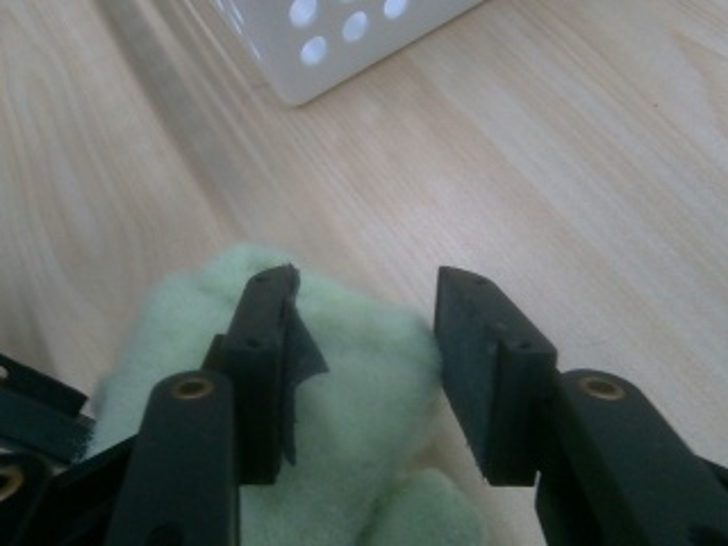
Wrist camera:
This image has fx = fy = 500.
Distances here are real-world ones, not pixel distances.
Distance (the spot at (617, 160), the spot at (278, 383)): 12.9 centimeters
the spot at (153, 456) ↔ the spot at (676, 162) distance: 15.9 centimeters
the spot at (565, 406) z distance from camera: 6.7 centimeters
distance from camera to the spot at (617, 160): 15.3 centimeters
